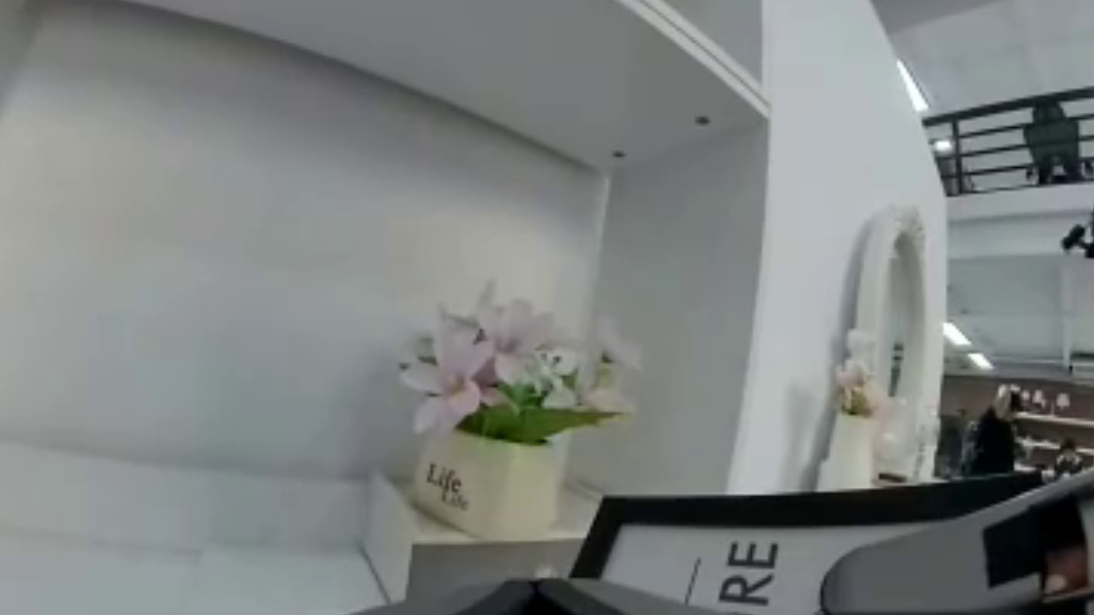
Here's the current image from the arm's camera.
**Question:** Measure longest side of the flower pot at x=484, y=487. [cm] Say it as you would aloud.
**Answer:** Eleven centimetres

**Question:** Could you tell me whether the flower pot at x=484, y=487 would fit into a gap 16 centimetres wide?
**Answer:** Yes

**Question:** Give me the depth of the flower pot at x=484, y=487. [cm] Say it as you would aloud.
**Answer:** Thirty-four centimetres

